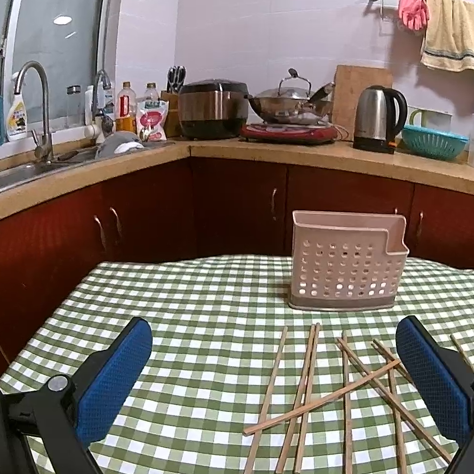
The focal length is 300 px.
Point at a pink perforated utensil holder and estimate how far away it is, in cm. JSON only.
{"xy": [347, 258], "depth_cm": 42.1}
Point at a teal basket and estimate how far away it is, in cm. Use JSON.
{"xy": [430, 143], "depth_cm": 90.2}
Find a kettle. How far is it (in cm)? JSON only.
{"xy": [379, 121], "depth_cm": 87.3}
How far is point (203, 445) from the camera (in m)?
0.239
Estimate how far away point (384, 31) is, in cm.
100.8
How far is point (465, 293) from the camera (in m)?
0.498
